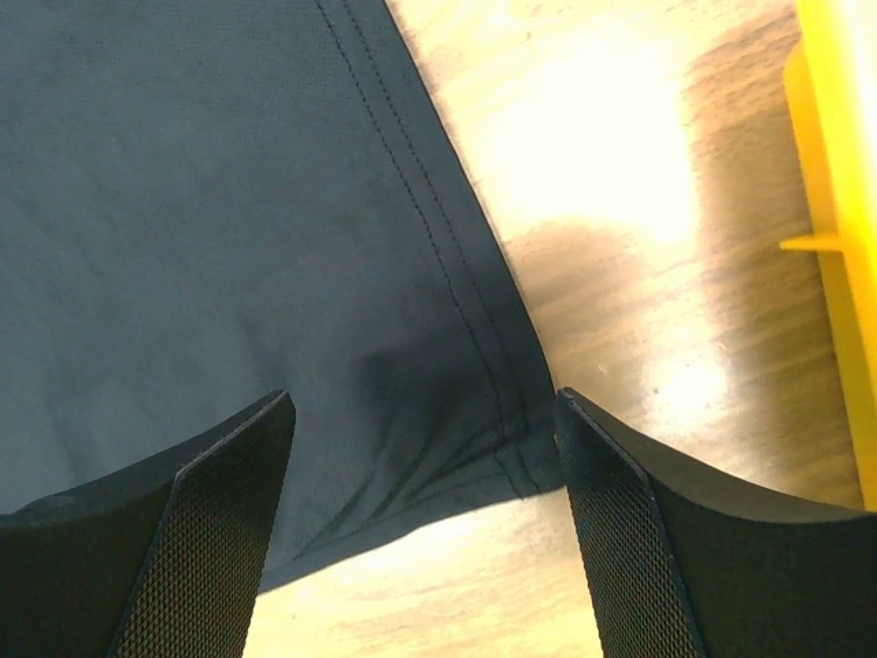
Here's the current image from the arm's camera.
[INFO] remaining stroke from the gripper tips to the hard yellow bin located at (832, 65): 1.1 cm
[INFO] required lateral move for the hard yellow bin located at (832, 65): Right
